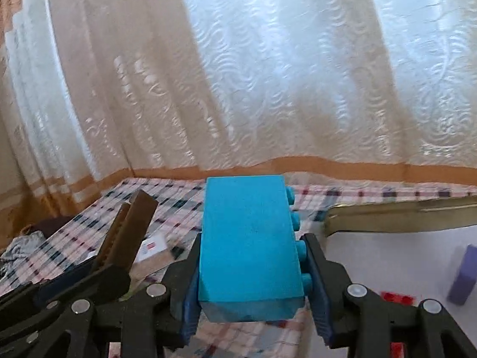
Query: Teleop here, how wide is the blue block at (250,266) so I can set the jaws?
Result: Probably around 41 millimeters.
